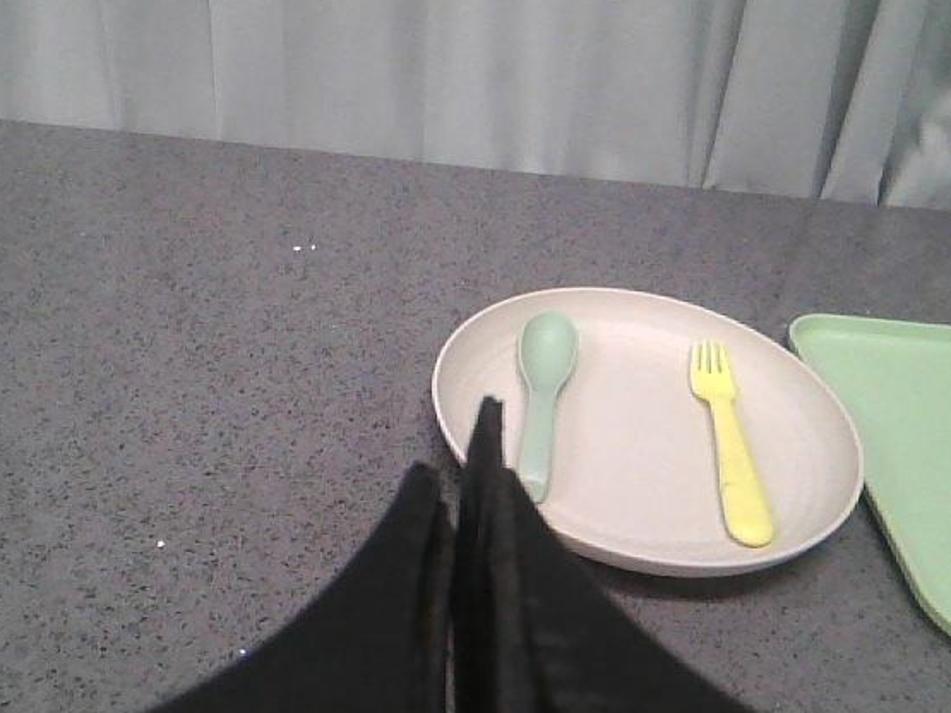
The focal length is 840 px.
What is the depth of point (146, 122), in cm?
74.3
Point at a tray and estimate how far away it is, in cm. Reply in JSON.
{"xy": [927, 391], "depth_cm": 52.3}
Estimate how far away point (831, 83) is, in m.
0.713
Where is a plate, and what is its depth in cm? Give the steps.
Location: (631, 501)
Edge pixels: (438, 363), (855, 503)
Apparent size = sqrt((855 - 438)^2 + (503 - 363)^2) = 440 px
Actual size: about 21.5 cm
Distance = focal length * actual size / apparent size = 840 * 21.5 / 440 = 41.0 cm
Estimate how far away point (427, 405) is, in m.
0.474
